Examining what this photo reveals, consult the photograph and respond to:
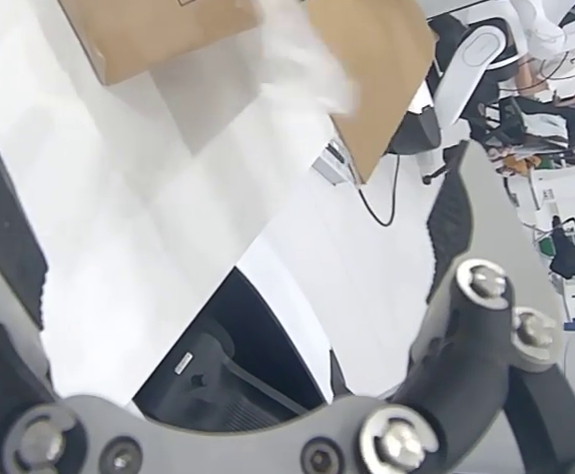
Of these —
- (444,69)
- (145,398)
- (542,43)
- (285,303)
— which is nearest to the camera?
(145,398)

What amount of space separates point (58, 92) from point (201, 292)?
205mm

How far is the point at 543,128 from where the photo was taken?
271.6cm

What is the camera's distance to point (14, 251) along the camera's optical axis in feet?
0.31

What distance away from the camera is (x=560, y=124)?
9.113ft

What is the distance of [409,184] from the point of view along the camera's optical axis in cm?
280.9

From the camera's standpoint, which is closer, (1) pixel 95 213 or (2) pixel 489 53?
(1) pixel 95 213

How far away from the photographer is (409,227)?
2714 mm

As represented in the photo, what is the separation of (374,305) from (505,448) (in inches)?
67.36

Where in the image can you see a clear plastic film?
(305, 66)

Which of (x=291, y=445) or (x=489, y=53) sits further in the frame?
(x=489, y=53)

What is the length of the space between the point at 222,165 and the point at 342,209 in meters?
1.68

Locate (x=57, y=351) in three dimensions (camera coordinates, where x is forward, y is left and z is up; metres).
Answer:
(0.300, 0.141, -0.072)

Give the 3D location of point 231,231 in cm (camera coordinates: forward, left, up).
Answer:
(46.5, 5.2, 0.5)

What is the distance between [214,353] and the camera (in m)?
0.91

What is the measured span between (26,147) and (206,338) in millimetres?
657

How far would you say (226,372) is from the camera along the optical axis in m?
0.92

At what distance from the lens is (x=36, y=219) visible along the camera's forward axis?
0.958 ft
